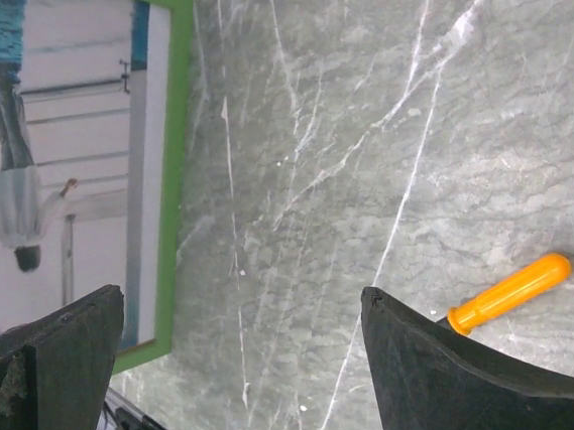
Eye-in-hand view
Could you tell me how far to the left or right the orange-handled screwdriver is from the fingers? In cm, please. Roughly is fine. Leave out the unit. Positive means right. 16
How far to go forward till I'm level with the orange-handled screwdriver? In cm, please. Roughly is fine. Leave out the unit. 6
